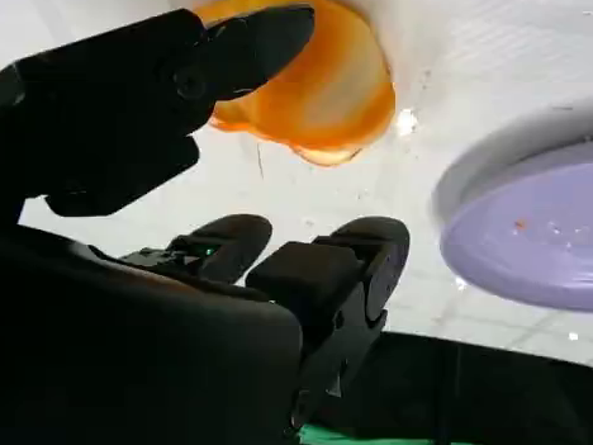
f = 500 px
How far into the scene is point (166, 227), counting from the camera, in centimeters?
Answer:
41.9
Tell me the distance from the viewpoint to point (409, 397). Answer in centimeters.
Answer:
85.7
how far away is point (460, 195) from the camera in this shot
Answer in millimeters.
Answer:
300
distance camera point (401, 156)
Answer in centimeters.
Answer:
27.8
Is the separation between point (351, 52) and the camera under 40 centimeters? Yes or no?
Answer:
yes
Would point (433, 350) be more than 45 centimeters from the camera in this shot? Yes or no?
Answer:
yes
